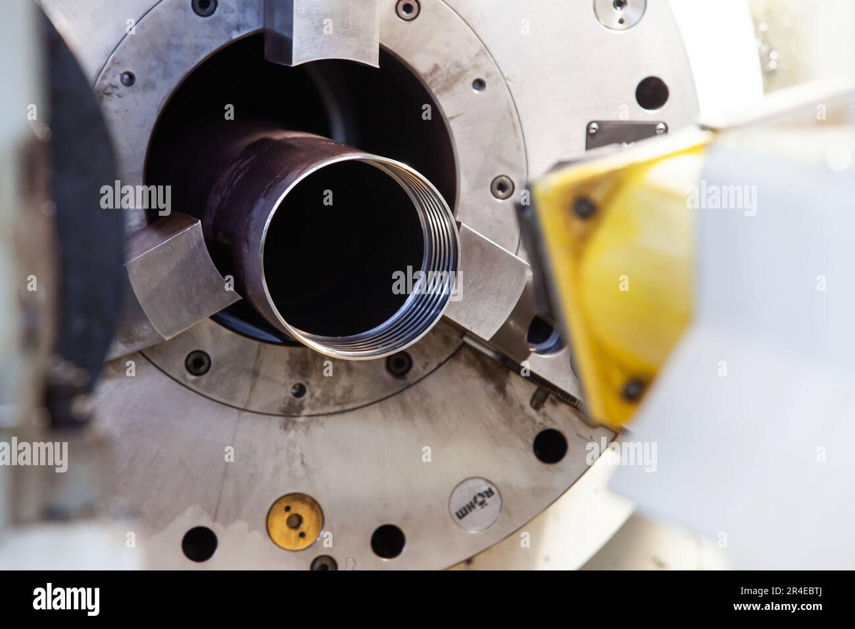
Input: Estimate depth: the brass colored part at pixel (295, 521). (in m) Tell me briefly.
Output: The brass colored part at pixel (295, 521) is at a depth of 1.45 m.
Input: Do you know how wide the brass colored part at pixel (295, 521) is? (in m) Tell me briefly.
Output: The breadth of the brass colored part at pixel (295, 521) is about 0.05 m.
